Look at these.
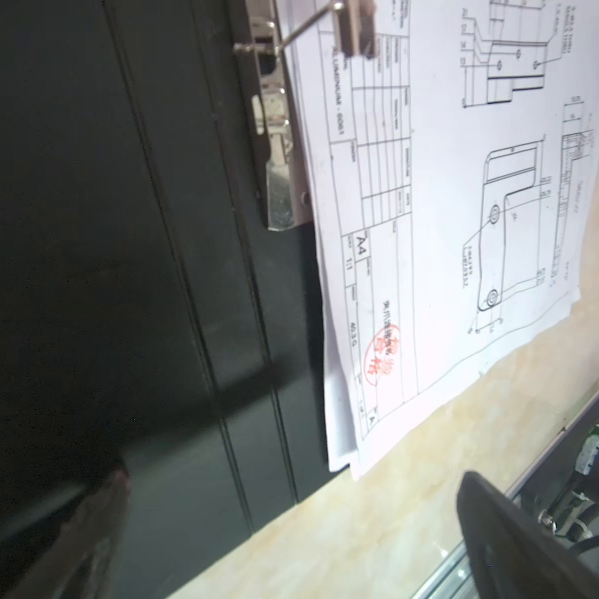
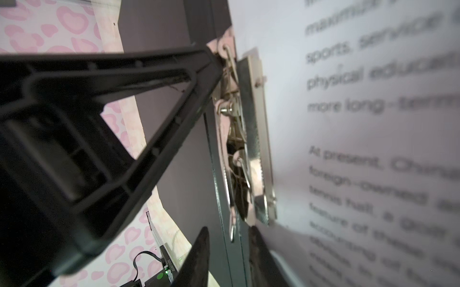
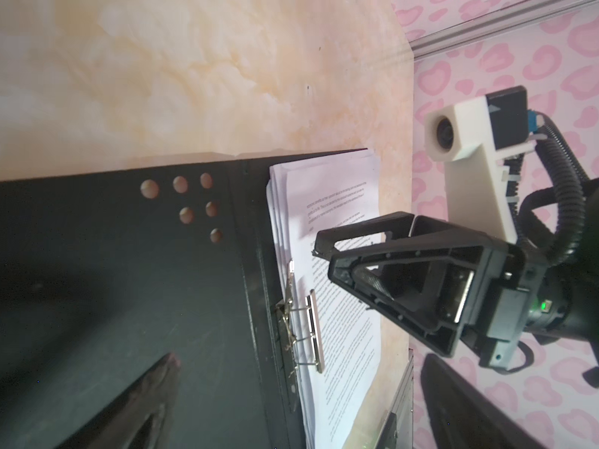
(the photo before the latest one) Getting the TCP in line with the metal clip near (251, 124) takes 1.1 cm right and 6.3 cm up.
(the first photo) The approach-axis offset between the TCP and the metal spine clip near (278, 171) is 4.1 cm.
